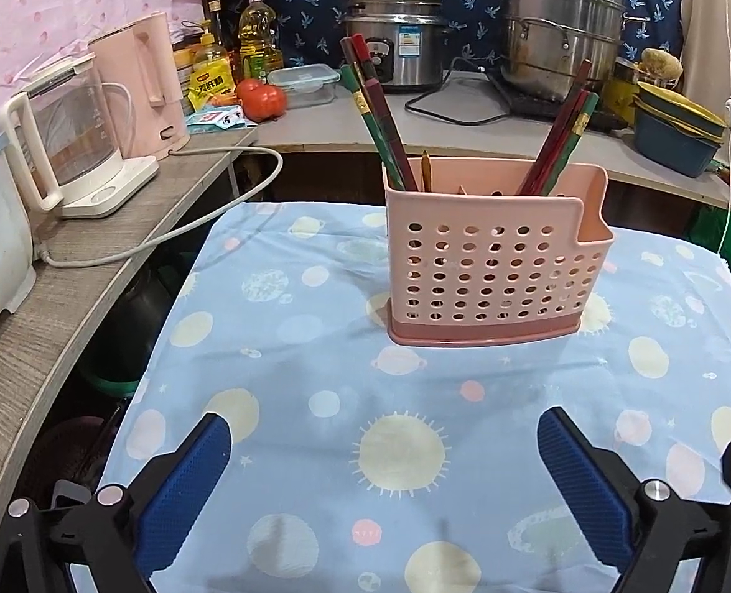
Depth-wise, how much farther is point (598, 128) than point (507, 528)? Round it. 18 in farther.
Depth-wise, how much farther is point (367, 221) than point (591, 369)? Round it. 7 in farther.
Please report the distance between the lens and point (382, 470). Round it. 10 in or so.
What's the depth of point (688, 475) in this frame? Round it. About 8 in.
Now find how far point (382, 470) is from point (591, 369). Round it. Approximately 8 in.
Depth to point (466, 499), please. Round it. I'd estimate 9 in.
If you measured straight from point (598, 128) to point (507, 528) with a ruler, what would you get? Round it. Around 32 in, point to point.
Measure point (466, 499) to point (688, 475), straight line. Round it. ~8 in
